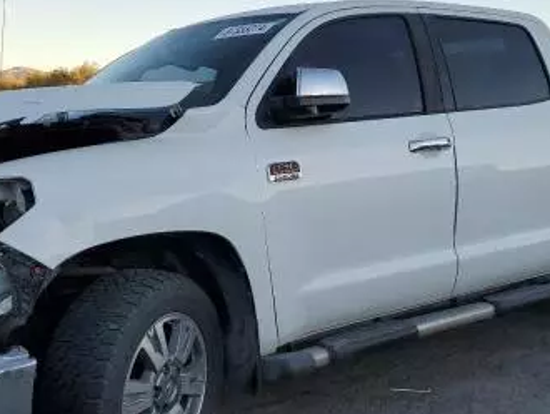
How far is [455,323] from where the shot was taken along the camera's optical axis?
4.31 meters

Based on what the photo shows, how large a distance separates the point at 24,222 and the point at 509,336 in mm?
3668

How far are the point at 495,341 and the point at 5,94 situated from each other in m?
3.50

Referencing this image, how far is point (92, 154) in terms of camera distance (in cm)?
322

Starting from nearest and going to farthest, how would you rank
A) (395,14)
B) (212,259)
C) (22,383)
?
(22,383), (212,259), (395,14)

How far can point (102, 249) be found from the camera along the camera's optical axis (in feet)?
10.8

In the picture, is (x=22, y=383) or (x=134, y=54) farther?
(x=134, y=54)

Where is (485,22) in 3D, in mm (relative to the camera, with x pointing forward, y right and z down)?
(4986, 1182, -1031)

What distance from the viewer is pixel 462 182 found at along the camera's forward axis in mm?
4370

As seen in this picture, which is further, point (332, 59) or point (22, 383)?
point (332, 59)

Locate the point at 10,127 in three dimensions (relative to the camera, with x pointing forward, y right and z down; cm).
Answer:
(309, -92, -27)

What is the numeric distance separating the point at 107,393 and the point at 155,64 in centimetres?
191

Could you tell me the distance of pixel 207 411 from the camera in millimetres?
3520

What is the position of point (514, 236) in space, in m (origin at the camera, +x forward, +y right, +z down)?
(4.71, 1.28, 0.16)

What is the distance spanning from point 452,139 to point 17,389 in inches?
96.8

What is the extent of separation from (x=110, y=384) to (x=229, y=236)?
776 millimetres

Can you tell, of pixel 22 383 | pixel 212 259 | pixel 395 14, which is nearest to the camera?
pixel 22 383

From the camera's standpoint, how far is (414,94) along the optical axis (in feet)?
14.2

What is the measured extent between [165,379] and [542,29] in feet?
11.0

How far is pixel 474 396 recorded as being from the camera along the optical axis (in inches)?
178

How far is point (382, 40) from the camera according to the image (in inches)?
170

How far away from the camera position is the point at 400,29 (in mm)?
4427

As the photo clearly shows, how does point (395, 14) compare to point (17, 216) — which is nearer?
point (17, 216)
